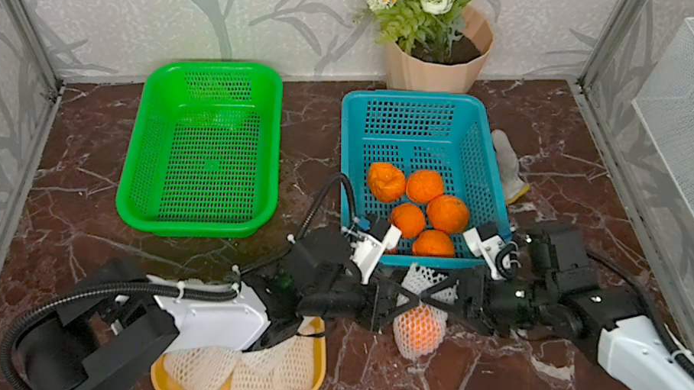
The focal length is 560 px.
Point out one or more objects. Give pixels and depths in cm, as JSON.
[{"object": "potted white flower plant", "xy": [424, 22], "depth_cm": 93.6}, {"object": "yellow plastic tray", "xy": [164, 381], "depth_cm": 82.1}, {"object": "white yellow work glove", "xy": [514, 186], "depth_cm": 104.7}, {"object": "green plastic basket", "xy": [201, 153], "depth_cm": 109.3}]
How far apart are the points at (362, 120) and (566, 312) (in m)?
0.544
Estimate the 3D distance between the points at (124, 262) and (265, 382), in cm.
40.1
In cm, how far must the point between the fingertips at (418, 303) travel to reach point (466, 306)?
8.5
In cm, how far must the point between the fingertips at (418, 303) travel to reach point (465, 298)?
8.8
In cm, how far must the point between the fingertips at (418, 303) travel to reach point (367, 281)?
10.4
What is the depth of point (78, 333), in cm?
49.1
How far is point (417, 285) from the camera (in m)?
0.795
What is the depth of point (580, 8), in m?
1.143
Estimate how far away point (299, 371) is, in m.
0.805
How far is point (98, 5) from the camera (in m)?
1.121
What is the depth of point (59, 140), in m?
1.134
